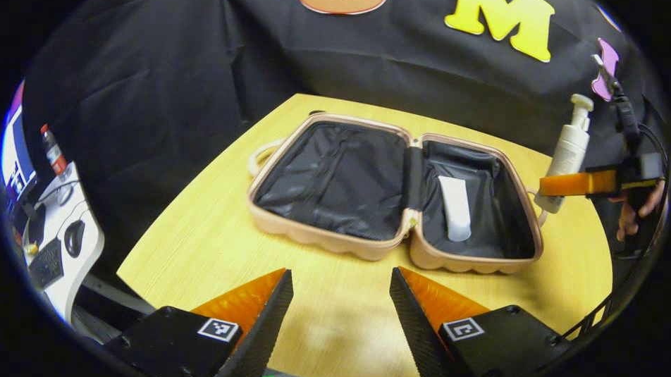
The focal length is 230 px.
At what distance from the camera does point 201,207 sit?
1.037 ft

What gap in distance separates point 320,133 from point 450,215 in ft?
0.954

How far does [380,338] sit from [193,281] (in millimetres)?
247

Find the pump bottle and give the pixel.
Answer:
(569, 148)

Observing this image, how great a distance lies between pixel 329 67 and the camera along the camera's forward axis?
57.1cm

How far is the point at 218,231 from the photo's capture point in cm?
29.1

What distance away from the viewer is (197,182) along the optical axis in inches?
13.89

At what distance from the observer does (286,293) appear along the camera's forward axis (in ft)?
0.413

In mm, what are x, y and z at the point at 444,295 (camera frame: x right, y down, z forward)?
(59, 68, 100)

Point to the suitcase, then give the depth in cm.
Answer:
(347,243), 25.8 cm

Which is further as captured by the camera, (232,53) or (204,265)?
(232,53)

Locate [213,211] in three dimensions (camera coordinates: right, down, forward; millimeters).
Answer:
(-192, 43, 314)

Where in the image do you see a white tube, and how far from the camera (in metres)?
[457, 208], 0.333 metres

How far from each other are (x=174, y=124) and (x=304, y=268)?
0.643 metres

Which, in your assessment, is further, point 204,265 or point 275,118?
point 275,118

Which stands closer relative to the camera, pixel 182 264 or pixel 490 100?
pixel 182 264

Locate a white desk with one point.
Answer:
(65, 235)

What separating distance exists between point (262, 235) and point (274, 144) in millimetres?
188

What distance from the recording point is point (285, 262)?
274 millimetres

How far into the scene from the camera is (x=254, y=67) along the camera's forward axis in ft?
1.956

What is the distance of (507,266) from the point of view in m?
0.236
